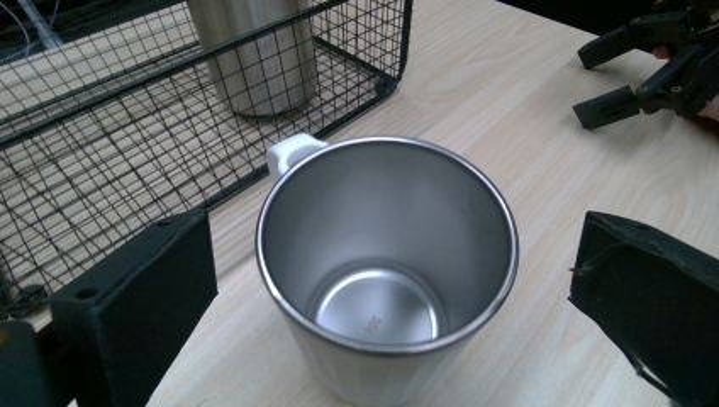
Question: Hey, which is nearer the camera, the white steel-lined mug at [385, 272] or pixel [173, 173]? Format: JSON
Answer: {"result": "white steel-lined mug at [385, 272]"}

Question: Does pixel [150, 56] lie beyond 50 cm of the camera? Format: JSON
Answer: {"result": false}

Question: Find the real distance, not the image one, between the white steel-lined mug at [385, 272] and pixel [150, 56]. (Unit: cm) Format: JSON
Answer: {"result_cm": 35.2}

Question: depth of pixel [370, 43] relative to pixel [245, 334], how much more
(Unit: cm) Format: JSON
Answer: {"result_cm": 19.3}

Question: Check if pixel [390, 360] is closer to camera than pixel [499, 99]. Format: JSON
Answer: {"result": true}

Question: Please tell me the depth of pixel [646, 212] as seen from the camera. (Unit: cm) Format: JSON
Answer: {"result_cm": 24.9}

Question: What's the straight distance from pixel [646, 212] over to pixel [173, 173]? (Unit: cm) Format: JSON
Answer: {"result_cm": 33.8}

